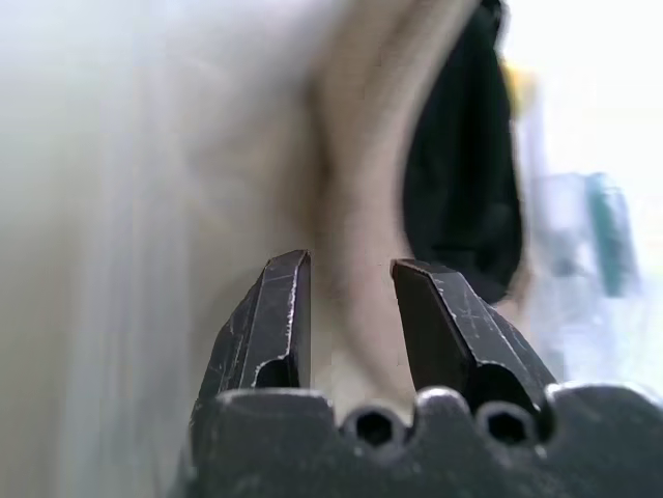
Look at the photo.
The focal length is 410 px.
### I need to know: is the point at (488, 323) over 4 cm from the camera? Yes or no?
Yes

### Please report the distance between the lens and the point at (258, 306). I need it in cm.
7.1 cm

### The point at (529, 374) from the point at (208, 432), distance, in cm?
4.6 cm

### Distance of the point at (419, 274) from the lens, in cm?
8.4 cm

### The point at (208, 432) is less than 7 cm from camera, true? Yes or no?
Yes

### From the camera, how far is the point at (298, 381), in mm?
64 mm

